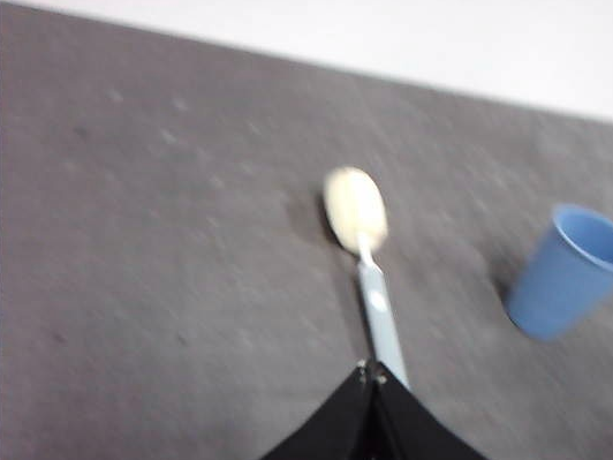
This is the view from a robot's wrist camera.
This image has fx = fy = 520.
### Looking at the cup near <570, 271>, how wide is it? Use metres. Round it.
0.07 m

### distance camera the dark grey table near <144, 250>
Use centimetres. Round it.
41 cm

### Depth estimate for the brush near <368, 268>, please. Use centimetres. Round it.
45 cm

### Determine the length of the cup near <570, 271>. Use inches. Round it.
5 in

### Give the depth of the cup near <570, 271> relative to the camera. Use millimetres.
433 mm

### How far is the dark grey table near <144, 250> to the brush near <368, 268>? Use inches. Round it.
7 in

